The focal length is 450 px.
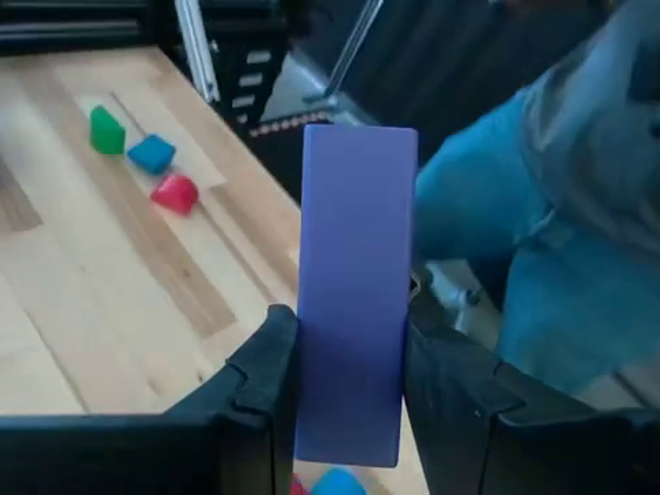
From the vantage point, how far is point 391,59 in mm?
1996

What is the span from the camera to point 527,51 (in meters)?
1.631

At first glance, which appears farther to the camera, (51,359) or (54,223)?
(54,223)

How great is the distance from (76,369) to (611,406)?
1907 millimetres

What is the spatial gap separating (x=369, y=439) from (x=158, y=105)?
48.1cm

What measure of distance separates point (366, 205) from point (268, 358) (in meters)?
0.041

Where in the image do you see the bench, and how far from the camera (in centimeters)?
[25,303], 30.5 centimeters

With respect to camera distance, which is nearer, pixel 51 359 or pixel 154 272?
pixel 51 359

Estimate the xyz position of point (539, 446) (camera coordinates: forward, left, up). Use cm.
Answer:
(4.9, -2.3, -2.2)

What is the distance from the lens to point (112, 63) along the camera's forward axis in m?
0.495

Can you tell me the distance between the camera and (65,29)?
0.472m

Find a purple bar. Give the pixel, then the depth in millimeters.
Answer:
(352, 275), 100 millimeters

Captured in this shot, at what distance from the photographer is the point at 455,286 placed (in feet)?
5.152

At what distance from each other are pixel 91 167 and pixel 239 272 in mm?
170

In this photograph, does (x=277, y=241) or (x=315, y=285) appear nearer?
(x=315, y=285)

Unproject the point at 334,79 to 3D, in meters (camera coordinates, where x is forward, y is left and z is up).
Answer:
(2.204, -0.020, 0.830)

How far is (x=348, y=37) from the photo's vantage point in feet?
6.794

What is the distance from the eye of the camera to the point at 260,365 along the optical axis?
73mm

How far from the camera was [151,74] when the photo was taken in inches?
20.22
